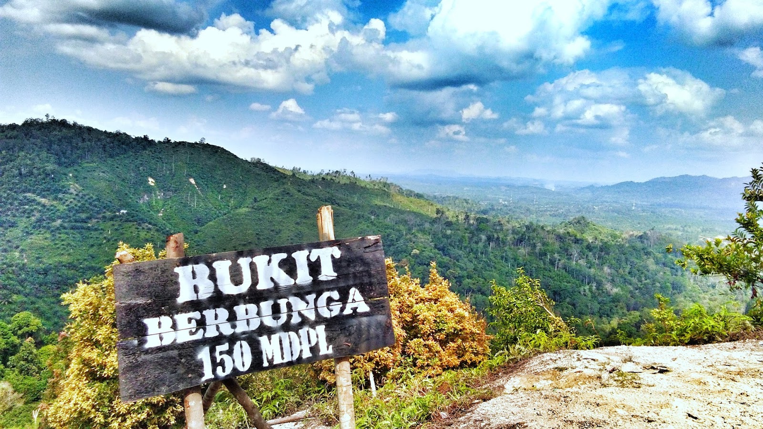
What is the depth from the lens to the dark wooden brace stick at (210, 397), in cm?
391.6
